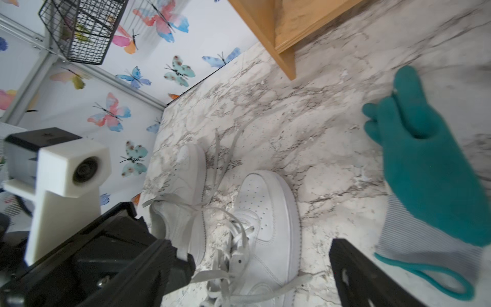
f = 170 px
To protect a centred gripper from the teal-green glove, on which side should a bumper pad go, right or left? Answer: Right
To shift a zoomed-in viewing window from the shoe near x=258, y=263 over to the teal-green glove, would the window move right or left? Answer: Right
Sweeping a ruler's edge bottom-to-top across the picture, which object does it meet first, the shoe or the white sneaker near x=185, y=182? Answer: The shoe
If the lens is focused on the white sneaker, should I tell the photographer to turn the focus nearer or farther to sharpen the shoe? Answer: Nearer
